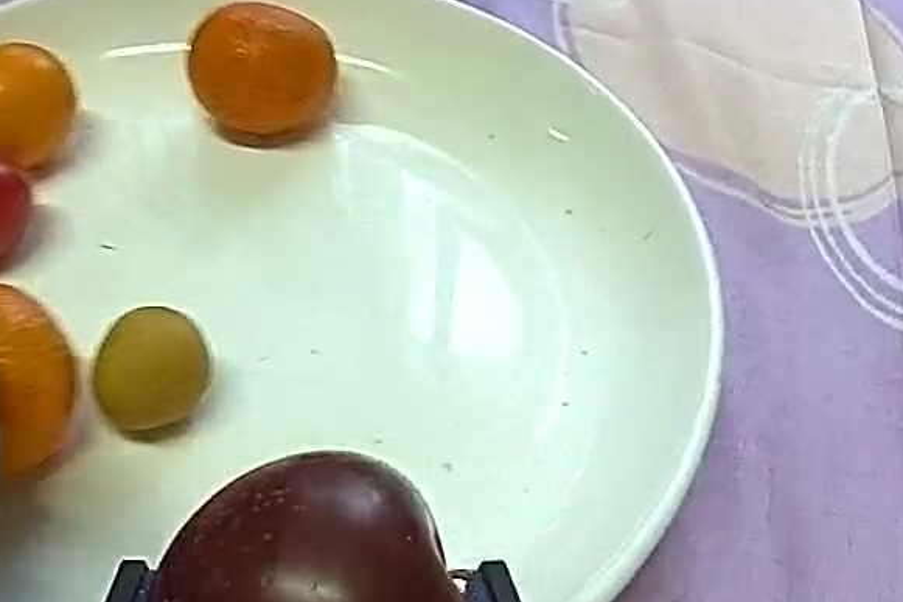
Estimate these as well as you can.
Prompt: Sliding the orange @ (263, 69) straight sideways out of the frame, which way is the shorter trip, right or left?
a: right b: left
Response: b

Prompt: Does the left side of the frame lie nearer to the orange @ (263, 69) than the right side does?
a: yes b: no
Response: a

